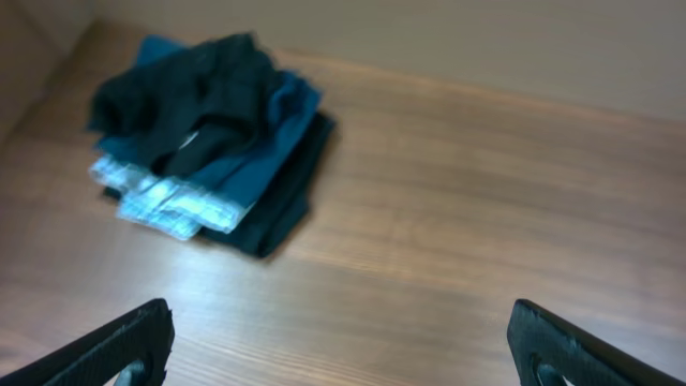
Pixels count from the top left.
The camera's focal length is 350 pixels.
Operator: How far off is the blue cloth near (237,176) from whoever took this picture? Roughly is fine. Answer in a sentence.
Robot: Measured from the camera, the blue cloth near (237,176) is 17 in away.
Operator: For alignment with the black garment near (200,91), is a left correction of the hand required?
Robot: Yes
Operator: left or right to line up w/ the blue cloth near (237,176)? Answer in a sentence.
Robot: To bring the tool in line with the blue cloth near (237,176), nudge it left.
Operator: How far forward until the jaws are level with the black garment near (200,91)? Roughly is fine. Answer in a sentence.
Robot: The forward distance from the fingertips along the tool axis to the black garment near (200,91) is 15 in.
